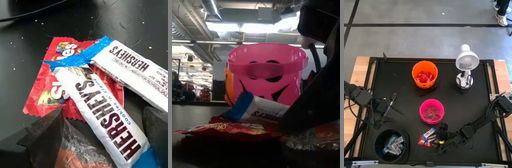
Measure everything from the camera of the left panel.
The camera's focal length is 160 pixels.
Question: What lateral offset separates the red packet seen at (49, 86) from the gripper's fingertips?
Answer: 1.8 inches to the left

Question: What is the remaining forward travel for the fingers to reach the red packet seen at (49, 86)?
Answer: Around 1.1 inches

